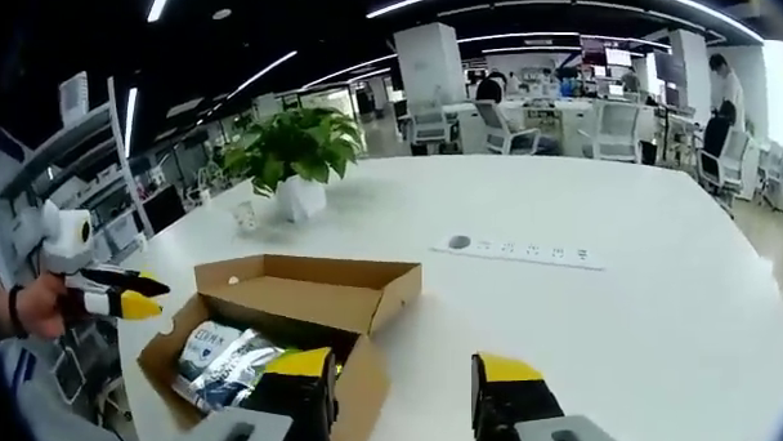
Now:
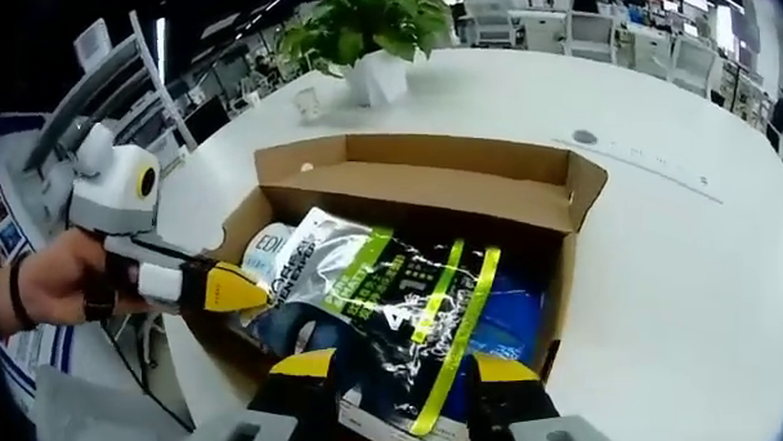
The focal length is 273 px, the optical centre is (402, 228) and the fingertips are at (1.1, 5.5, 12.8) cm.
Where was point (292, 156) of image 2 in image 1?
[223, 271]
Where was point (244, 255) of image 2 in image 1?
[186, 342]
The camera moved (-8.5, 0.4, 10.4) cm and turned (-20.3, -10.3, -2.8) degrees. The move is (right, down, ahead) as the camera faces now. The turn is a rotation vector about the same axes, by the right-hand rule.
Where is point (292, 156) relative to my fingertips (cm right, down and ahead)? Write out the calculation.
In image 1: (223, 271)
Lens distortion: too large to triangulate
Estimated depth ~ 30.1 cm
Right of the camera ~ -13.2 cm
Down from the camera ~ -8.6 cm
From the fingertips = (right, down, depth) - fingertips = (-13.2, -8.6, 30.1) - (1.1, 5.5, 12.8) = (-14.3, -14.1, 17.3) cm
If I closed now, would that point be between the fingertips? no
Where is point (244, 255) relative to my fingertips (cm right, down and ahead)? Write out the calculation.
In image 1: (186, 342)
Lens distortion: too large to triangulate
Estimated depth ~ 23.6 cm
Right of the camera ~ -15.6 cm
Down from the camera ~ 2.7 cm
From the fingertips = (right, down, depth) - fingertips = (-15.6, 2.7, 23.6) - (1.1, 5.5, 12.8) = (-16.7, -2.8, 10.8) cm
If I closed now, would that point be between the fingertips? no
